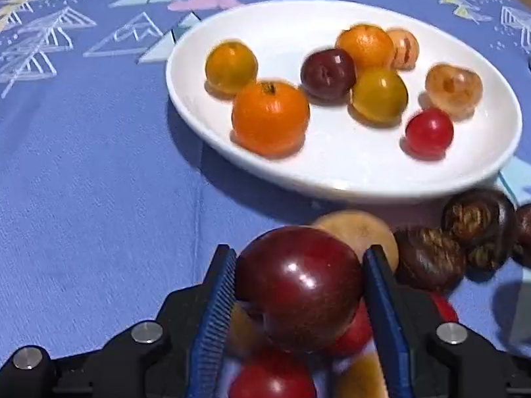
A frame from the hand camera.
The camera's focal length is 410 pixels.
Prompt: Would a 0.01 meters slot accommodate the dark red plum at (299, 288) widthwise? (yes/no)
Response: No

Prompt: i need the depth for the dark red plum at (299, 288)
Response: About 0.108 meters

